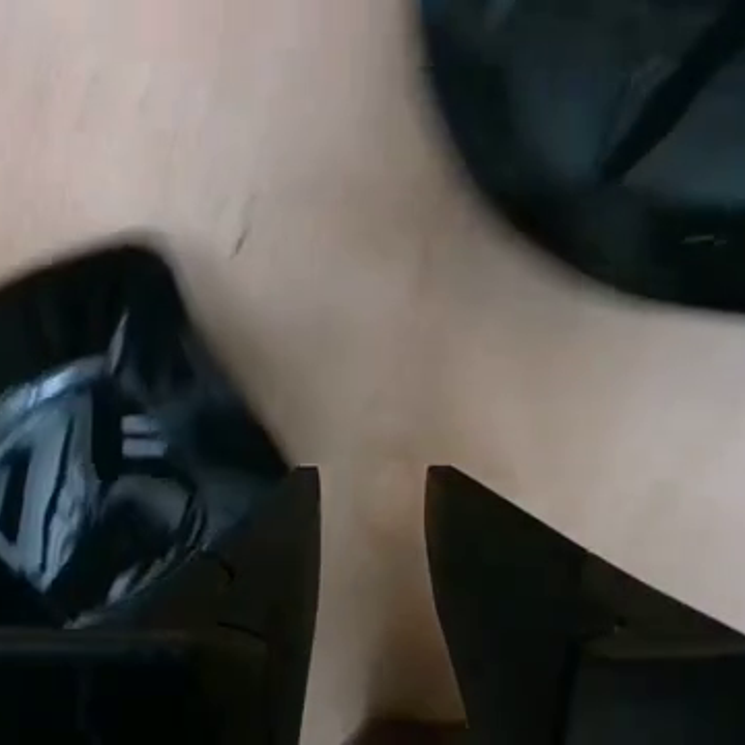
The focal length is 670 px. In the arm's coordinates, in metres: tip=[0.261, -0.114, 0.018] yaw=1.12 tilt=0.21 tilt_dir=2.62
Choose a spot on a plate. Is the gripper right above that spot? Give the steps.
Plate: pixel (212, 445)
Where the gripper would land: (337, 454)
Gap right in the image ≈ -0.023 m
Gap up in the image ≈ 0.007 m
Image right, in the arm's axes = (cos(yaw), sin(yaw)) = (cos(1.12), sin(1.12)) = (0.436, 0.900)
Image up, in the arm's axes = (-sin(yaw), cos(yaw)) = (-0.900, 0.436)
Move = gap right × image right + gap up × image up = -0.023 × (0.436, 0.900) + 0.007 × (-0.900, 0.436) = (-0.016, -0.018) m
New position = tip + move = (0.261, -0.114) + (-0.016, -0.018) = (0.245, -0.132) m
Length of the move = √((-0.016)² + (-0.018)²) = 0.024 m
Lined up (within 0.02 m)? 0.024 ≥ 0.02, so no
